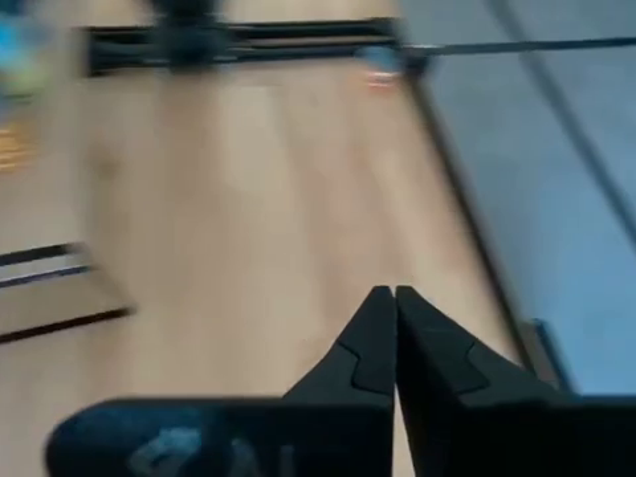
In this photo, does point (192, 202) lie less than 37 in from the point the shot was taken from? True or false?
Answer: True.
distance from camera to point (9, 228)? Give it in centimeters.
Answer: Looks like 41.9 cm.
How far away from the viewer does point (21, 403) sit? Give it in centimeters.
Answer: Looks like 48.8 cm.
